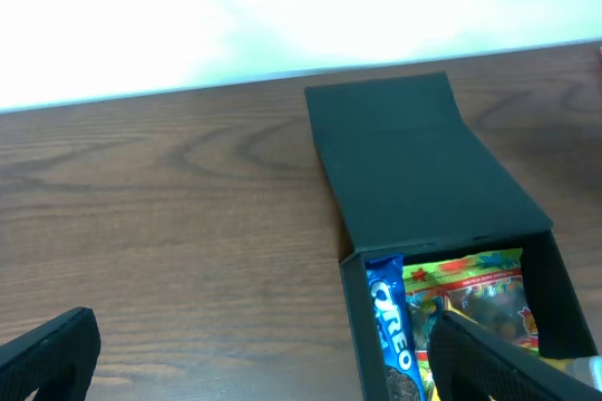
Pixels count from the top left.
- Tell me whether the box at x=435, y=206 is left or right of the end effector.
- right
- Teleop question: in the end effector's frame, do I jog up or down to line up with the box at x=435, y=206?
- down
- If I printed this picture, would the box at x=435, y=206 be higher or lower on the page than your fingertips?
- higher
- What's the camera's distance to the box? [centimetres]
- 37.7 centimeters
